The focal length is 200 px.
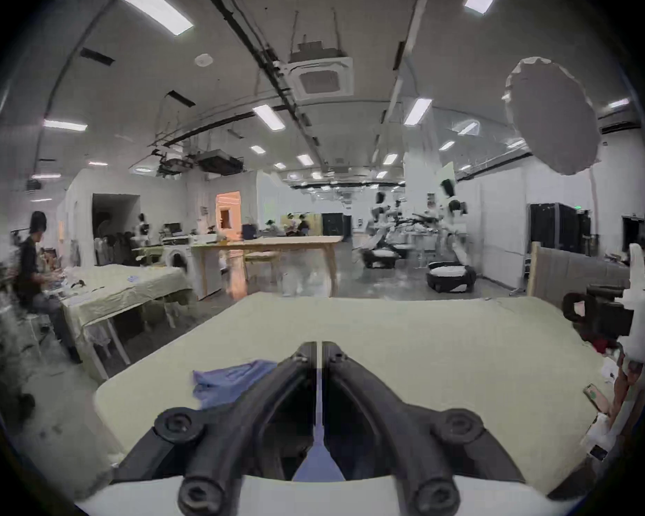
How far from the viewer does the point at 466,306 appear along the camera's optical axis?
2.837 ft

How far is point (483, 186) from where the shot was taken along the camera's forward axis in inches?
104.47

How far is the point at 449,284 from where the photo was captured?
227.6 cm

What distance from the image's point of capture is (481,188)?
2.729 metres

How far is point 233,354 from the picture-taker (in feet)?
1.964

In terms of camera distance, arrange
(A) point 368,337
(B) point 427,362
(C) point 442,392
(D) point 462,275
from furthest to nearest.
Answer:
(D) point 462,275 > (A) point 368,337 > (B) point 427,362 > (C) point 442,392

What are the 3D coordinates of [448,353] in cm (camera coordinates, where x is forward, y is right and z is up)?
(53.8, 43.2, -32.7)

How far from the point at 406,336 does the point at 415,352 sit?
0.108 metres

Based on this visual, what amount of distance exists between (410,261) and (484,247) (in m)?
1.708

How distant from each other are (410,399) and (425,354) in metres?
0.215

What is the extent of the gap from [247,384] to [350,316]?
0.558 meters

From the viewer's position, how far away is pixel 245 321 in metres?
0.856

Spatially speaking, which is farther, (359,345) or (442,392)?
(359,345)

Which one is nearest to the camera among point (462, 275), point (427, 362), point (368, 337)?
point (427, 362)

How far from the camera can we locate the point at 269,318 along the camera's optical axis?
90.0 centimetres

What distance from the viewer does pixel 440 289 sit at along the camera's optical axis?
239.0 cm

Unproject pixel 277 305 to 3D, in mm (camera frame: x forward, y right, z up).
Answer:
(1040, -247, -262)

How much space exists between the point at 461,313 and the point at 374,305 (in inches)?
17.94

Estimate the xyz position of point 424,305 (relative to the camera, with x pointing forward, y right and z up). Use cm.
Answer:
(93.9, 53.9, -25.1)

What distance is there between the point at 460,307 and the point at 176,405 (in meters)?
1.246

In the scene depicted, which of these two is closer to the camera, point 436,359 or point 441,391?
point 441,391

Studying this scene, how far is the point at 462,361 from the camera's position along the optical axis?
481 mm
